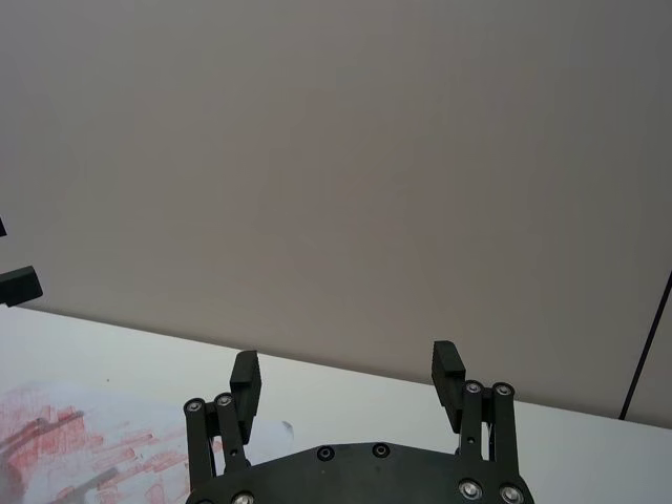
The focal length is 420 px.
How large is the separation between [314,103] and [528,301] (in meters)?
0.25

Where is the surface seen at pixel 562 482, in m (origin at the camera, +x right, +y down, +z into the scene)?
(0.178, 0.182, 0.323)

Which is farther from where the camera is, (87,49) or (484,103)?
(87,49)

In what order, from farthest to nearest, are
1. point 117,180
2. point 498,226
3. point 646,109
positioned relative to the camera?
point 117,180 > point 498,226 > point 646,109

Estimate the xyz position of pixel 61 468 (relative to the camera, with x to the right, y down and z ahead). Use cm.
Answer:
(-22.1, 17.4, 32.9)

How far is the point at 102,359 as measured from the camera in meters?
0.43

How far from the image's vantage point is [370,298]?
40.4cm

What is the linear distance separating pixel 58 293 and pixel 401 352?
44.3cm

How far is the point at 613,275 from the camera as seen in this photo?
1.083 feet

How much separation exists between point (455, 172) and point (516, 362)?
19.0 centimetres

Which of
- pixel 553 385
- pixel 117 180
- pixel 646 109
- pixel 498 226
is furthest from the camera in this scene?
pixel 117 180

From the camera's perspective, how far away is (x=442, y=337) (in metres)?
0.40

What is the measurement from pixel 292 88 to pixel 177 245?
21.3cm

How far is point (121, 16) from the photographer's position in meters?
0.36

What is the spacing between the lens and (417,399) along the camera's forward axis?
394 millimetres

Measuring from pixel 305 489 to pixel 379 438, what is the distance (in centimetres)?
28.8

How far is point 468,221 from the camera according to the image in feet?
1.14

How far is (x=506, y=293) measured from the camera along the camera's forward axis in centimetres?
36.2

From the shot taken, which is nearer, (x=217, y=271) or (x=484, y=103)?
(x=484, y=103)

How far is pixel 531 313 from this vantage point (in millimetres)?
362

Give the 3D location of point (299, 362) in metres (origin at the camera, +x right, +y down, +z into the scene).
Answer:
(-0.039, 0.118, 0.442)

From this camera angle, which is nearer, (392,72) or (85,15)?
(392,72)

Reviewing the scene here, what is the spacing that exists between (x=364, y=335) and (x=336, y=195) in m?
0.15
